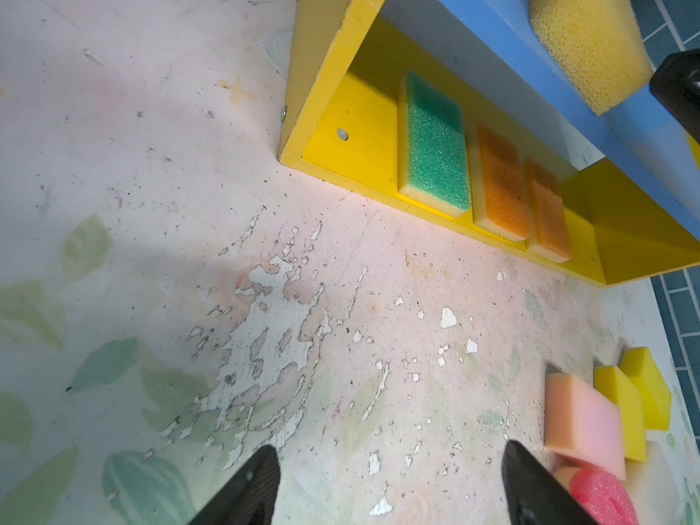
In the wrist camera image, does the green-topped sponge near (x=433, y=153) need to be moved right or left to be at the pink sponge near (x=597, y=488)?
right

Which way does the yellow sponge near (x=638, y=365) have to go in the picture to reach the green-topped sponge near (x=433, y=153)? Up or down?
up

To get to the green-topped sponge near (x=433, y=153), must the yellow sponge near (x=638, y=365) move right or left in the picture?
left

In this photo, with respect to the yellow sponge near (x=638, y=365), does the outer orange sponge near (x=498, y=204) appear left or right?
left

